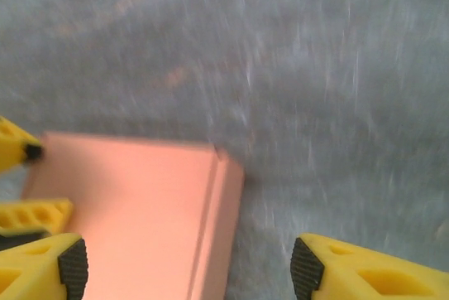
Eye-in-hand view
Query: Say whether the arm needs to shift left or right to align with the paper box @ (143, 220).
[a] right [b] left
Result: [b]
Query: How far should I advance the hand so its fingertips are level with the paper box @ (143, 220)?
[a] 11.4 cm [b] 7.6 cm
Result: [b]
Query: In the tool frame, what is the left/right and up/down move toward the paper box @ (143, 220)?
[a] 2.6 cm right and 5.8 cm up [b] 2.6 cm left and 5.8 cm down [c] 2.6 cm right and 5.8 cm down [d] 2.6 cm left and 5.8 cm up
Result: [b]
